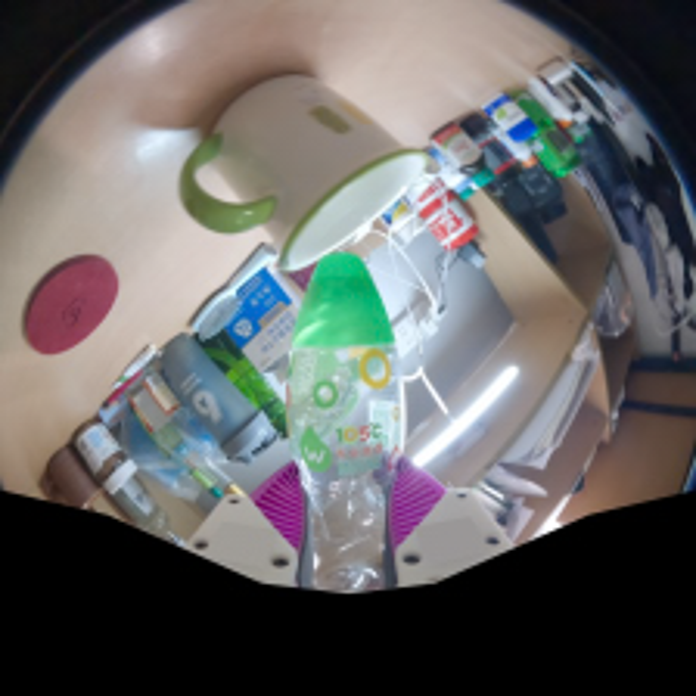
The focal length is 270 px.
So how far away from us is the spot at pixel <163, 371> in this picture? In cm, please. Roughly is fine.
36cm

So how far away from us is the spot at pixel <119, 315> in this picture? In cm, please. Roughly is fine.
17cm

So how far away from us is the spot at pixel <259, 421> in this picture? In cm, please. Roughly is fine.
37cm

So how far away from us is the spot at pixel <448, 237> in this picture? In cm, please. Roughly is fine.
52cm

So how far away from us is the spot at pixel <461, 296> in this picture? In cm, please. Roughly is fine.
72cm

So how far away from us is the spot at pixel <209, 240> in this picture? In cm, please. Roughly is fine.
21cm

